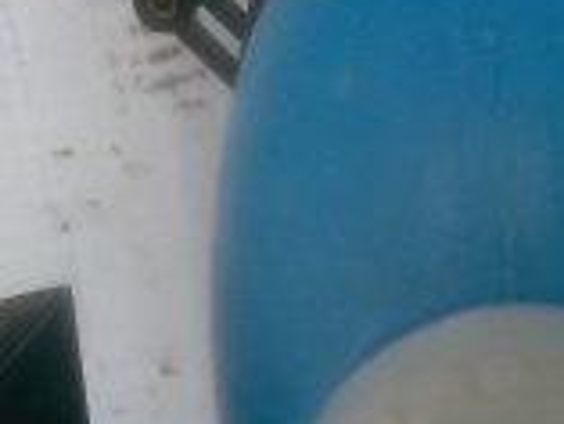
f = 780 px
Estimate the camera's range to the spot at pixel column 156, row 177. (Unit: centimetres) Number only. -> 33.5
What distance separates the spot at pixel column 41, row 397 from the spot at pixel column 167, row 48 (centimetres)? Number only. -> 25.1
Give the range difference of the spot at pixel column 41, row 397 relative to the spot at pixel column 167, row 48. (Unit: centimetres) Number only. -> -23.6
